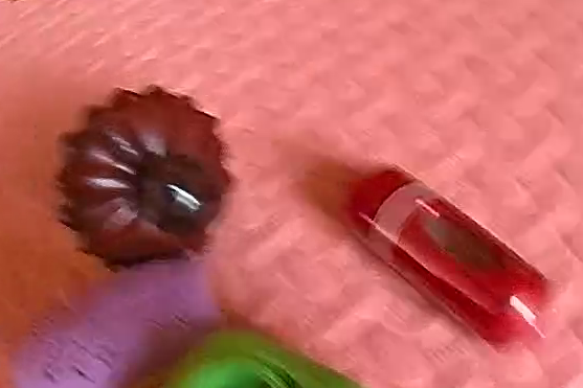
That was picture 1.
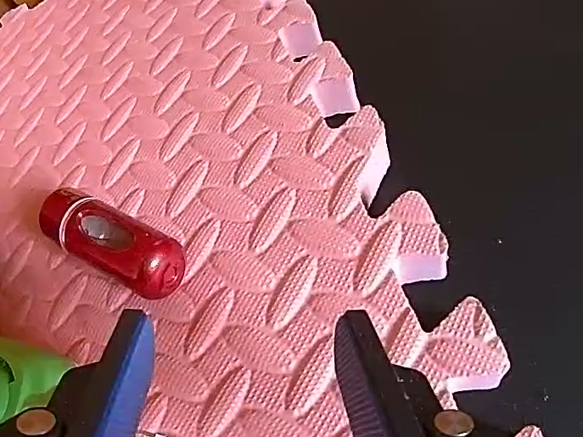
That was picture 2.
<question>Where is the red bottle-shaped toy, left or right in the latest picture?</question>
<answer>left</answer>
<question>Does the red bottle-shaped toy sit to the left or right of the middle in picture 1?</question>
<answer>right</answer>
